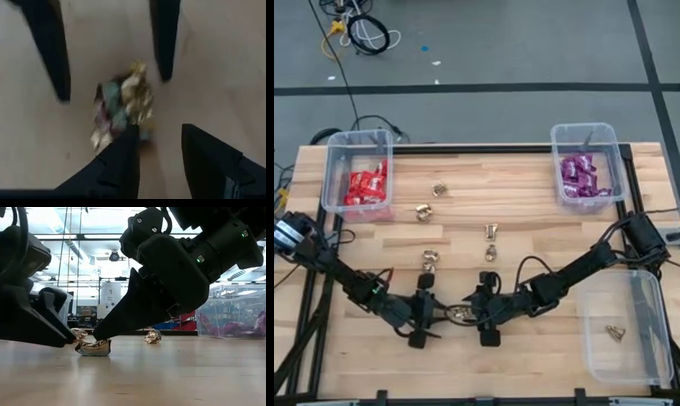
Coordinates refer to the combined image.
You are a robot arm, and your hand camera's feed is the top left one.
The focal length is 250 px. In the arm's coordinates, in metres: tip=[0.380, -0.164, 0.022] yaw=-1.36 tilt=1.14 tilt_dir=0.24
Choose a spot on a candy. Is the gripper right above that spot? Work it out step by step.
Candy: pixel (121, 110)
Going straight down, the gripper lands at: (157, 160)
Gap right in the image: about -0.017 m
Gap up in the image: about 0.016 m
Image right, in the arm's axes = (cos(yaw), sin(yaw)) = (cos(-1.36), sin(-1.36)) = (0.209, -0.978)
Image up, in the arm's axes = (-sin(yaw), cos(yaw)) = (0.978, 0.209)
Move = gap right * image right + gap up * image up = -0.017 * (0.209, -0.978) + 0.016 * (0.978, 0.209) = (0.012, 0.020) m
New position = tip + move = (0.380, -0.164) + (0.012, 0.020) = (0.392, -0.144) m
Length of the move = sqrt(0.012^2 + 0.020^2) = 0.023 m
Lined up (within 0.02 m)? 0.023 >= 0.02, so no
